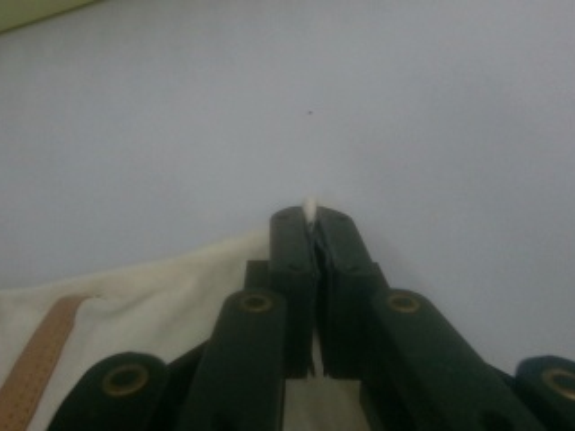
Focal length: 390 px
### dist the cream garment seen at <162, 297> to the spot at <220, 137>?
2.3 in

### Need depth of the cream garment seen at <162, 297> from the camera.
3.5 in

### depth of the spot at <101, 316>
3.4 in

### Depth to the spot at <381, 333>, please.
2.5 in

### camera to the spot at <414, 176> longer than camera to the spot at <297, 243>?
yes

### From where this photo was taken, how far away is the spot at <67, 194>?
4.8 in

### what depth is the spot at <220, 137> at
5.0 in

### The spot at <135, 255> — depth?
4.5 in

